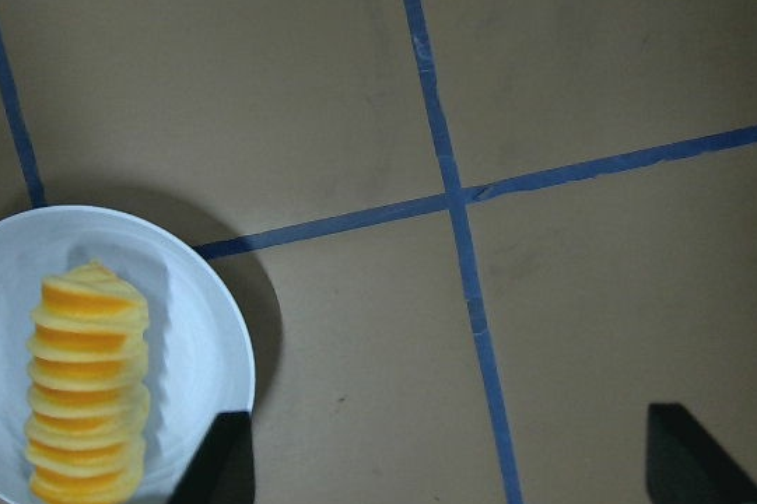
1. Should the end effector go left or right so it's aligned with the plate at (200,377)?
left
2. find the forward offset of the plate from the fingertips along the tool axis
(Unit: inches)
approximately 9.3 inches
